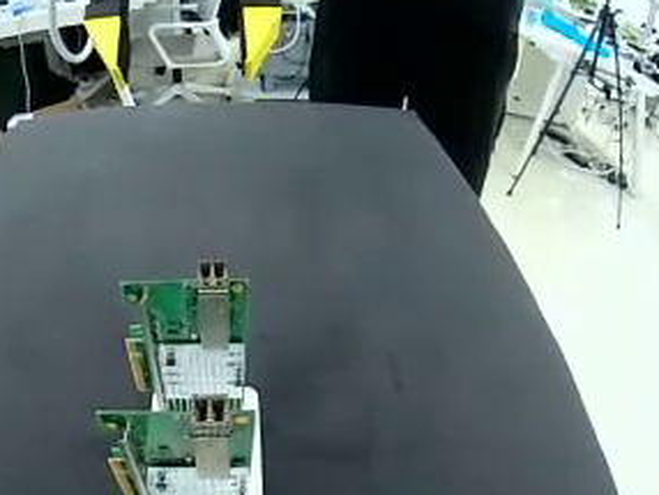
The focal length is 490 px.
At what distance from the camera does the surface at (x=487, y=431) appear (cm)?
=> approximately 35.1 centimetres
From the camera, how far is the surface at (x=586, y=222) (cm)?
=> approximately 224.8 centimetres
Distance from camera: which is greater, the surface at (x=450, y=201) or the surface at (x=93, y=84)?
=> the surface at (x=93, y=84)
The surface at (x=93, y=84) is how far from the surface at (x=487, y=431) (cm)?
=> approximately 272.3 centimetres
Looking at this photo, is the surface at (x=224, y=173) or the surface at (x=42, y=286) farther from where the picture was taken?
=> the surface at (x=224, y=173)
